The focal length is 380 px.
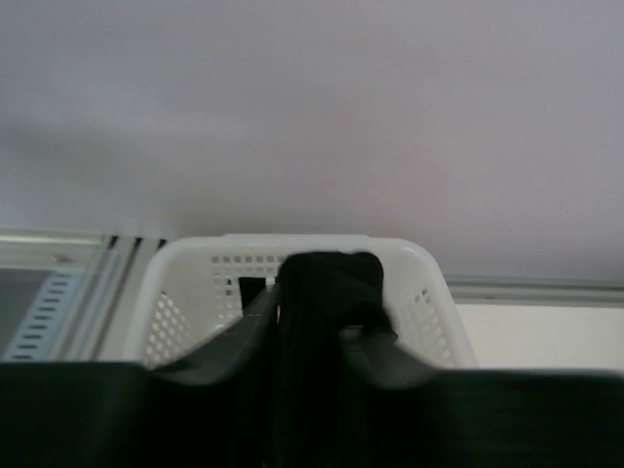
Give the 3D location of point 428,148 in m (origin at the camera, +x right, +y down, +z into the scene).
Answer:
(0.122, -0.092, 0.397)

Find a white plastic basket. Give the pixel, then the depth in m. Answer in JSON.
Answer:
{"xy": [195, 255], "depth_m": 0.356}

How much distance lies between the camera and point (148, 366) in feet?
0.955

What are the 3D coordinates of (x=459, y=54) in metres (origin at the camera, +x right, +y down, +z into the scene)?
(0.127, -0.158, 0.326)

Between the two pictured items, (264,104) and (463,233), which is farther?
(463,233)

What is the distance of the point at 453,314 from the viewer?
0.329 m

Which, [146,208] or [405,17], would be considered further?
[146,208]

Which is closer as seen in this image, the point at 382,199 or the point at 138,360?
the point at 138,360

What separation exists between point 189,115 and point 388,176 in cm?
21.6

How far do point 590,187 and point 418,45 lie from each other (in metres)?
0.282

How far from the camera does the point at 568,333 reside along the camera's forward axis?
453mm

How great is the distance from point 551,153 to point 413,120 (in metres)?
0.161

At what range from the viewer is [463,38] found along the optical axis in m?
0.317

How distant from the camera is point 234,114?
1.195 feet

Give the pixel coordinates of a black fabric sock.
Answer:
[327, 278]

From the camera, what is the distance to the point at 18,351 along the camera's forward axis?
37.3 centimetres

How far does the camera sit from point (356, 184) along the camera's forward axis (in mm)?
431

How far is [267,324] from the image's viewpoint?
10.1 cm

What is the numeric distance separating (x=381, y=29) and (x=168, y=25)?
0.174 m
